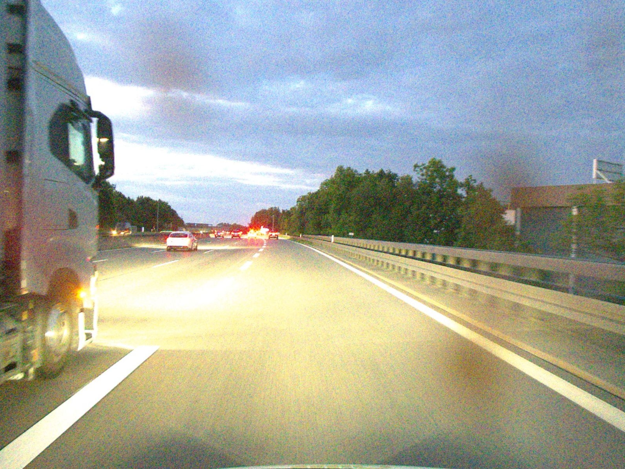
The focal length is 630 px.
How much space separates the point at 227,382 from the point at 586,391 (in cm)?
359

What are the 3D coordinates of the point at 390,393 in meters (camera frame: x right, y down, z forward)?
(0.74, 1.46, 6.08)

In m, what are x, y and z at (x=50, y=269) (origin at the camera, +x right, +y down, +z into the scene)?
(-2.65, 0.33, 6.36)

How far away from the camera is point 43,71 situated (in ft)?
20.0

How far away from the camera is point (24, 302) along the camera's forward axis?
5830 millimetres

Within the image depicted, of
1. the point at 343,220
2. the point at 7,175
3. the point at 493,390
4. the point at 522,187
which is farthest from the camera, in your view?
the point at 343,220

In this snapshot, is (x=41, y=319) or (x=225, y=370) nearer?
(x=41, y=319)

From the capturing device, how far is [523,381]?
6631 millimetres

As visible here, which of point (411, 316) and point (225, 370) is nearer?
point (225, 370)

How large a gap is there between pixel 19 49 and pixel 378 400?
4381 mm

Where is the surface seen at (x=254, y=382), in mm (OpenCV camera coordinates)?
(-594, 1441, 6450)

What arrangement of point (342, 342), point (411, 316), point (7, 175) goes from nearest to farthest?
point (7, 175), point (342, 342), point (411, 316)

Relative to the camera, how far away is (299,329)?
10042mm

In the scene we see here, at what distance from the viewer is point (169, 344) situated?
8.60 metres

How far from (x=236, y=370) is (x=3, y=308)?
2610 millimetres

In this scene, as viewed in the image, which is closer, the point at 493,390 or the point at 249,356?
the point at 493,390

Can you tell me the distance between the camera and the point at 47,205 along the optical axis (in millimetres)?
5986

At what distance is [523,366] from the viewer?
742cm

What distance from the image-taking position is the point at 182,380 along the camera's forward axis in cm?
652

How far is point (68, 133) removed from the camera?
6.01 metres

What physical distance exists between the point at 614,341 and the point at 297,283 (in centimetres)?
1104

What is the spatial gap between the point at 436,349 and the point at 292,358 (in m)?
2.06

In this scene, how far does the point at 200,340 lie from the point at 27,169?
407cm
